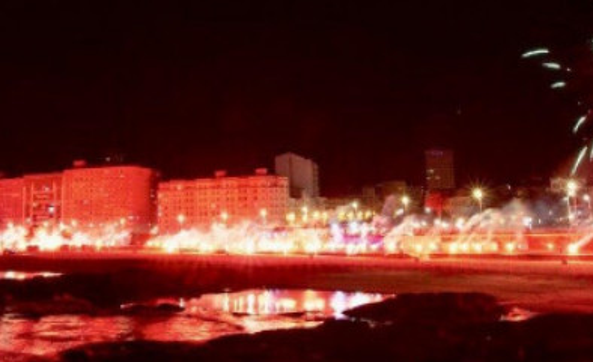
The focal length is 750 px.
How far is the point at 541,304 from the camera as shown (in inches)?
1106

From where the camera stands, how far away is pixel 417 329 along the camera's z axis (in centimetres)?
2241

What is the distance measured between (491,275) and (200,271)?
22.8 metres

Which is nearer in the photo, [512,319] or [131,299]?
[512,319]

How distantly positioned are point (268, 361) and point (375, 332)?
5.49 meters

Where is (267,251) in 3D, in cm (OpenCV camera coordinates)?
(-273, 633, 6792)

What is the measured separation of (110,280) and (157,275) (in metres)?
4.26

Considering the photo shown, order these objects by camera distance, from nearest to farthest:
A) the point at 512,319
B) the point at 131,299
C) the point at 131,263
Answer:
the point at 512,319 < the point at 131,299 < the point at 131,263

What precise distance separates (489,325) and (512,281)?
13.2m

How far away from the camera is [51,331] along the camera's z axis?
2625cm

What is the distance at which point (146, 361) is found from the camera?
17964 millimetres

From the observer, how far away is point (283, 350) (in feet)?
62.2

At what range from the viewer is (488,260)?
42713mm

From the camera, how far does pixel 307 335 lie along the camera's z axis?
21.7 m

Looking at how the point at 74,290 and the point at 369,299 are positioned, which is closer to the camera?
the point at 369,299

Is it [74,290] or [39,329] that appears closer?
[39,329]

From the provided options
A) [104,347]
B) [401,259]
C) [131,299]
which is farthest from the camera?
[401,259]

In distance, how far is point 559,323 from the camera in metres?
21.5

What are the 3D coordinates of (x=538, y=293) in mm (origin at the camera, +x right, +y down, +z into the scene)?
(9497, 4440, 31043)

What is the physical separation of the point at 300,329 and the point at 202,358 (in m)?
5.20

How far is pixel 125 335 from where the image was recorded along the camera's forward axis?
2462cm

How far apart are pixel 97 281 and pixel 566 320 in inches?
1310

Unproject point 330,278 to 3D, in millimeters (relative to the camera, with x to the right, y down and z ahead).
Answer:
(1872, 5618, 44053)
